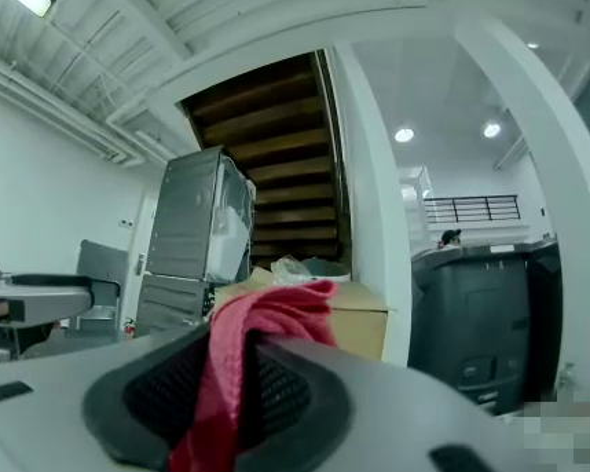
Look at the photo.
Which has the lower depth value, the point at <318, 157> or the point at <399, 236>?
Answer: The point at <399, 236>.
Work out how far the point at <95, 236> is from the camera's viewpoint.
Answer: 1.66 m.
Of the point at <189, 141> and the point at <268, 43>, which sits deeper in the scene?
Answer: The point at <189, 141>.
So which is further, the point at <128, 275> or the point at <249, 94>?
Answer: The point at <128, 275>.
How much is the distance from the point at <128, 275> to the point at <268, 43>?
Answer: 2.87 m.
